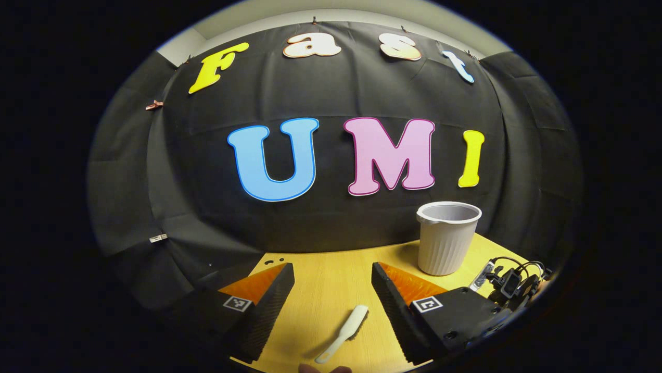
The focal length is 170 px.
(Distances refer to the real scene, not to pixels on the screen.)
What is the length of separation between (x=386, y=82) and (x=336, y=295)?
671mm

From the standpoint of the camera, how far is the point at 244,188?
43.0cm

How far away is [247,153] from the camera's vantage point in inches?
15.96

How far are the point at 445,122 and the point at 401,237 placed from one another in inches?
18.57

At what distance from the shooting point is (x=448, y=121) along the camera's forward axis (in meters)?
0.41

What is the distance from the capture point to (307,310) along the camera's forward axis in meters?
0.29

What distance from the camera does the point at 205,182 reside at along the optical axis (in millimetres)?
420

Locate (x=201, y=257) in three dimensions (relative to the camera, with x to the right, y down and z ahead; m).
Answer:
(-0.461, 0.282, 0.403)

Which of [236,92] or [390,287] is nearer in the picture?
[390,287]

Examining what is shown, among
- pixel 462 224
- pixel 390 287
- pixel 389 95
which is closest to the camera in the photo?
pixel 390 287

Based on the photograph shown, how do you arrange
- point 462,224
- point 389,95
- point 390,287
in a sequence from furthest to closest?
point 389,95 > point 462,224 > point 390,287

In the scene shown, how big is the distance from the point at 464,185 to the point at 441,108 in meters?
0.32

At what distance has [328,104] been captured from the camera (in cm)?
38.7

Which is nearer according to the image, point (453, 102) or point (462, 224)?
point (462, 224)

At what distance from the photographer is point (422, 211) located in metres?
0.41

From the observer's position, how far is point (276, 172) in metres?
0.43

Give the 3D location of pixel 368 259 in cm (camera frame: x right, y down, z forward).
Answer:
(12.7, 27.7, 49.8)

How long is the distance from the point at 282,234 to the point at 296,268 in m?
0.14

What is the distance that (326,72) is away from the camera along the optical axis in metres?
0.36

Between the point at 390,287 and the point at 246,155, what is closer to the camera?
the point at 390,287

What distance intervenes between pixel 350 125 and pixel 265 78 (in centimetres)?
29.4

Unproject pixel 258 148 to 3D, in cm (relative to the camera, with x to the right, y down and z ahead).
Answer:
(-19.2, -11.7, 40.5)

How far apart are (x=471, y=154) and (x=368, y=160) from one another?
16.23 inches
